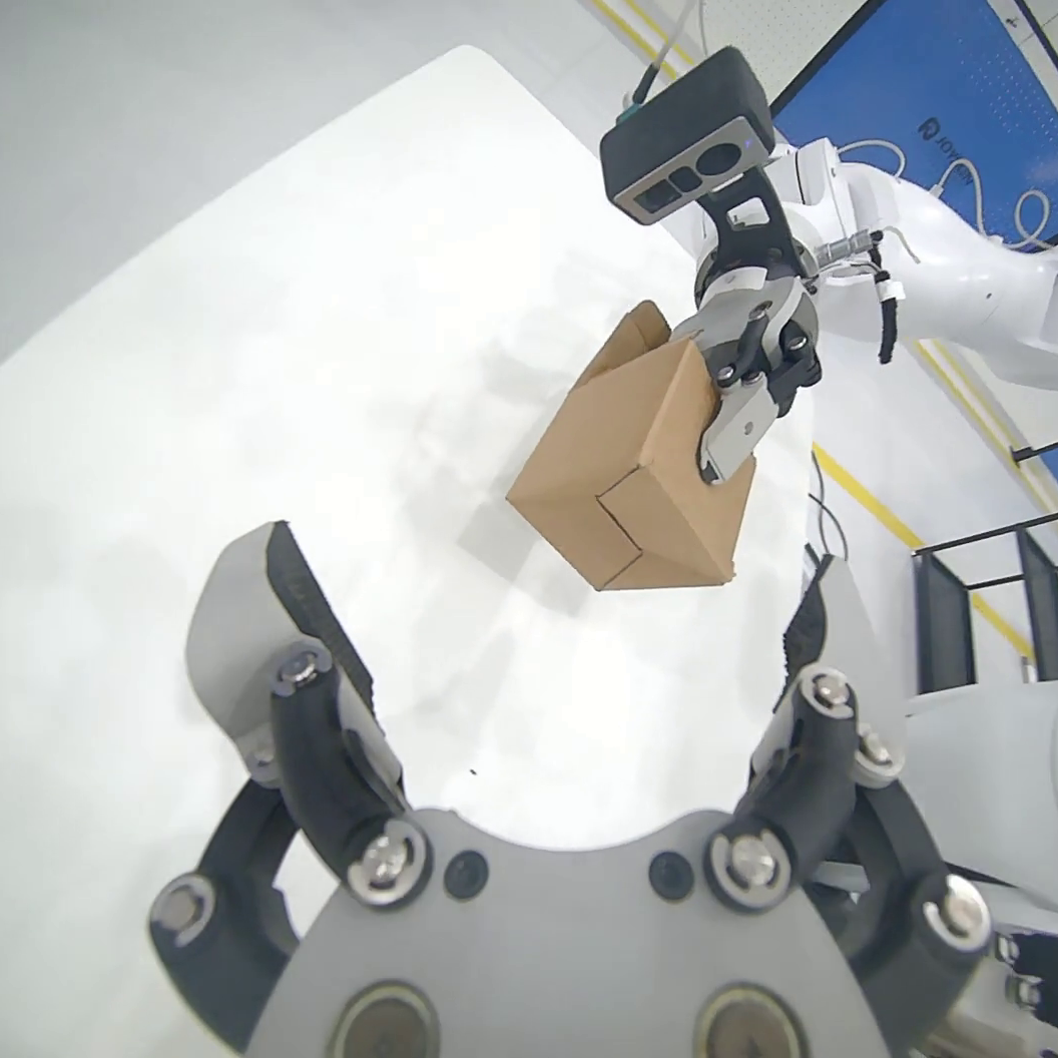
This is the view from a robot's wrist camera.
For the carton at pixel (631, 472), the width is 11.5 centimeters.
The camera's distance to the carton at pixel (631, 472) comes out to 17.8 centimeters.
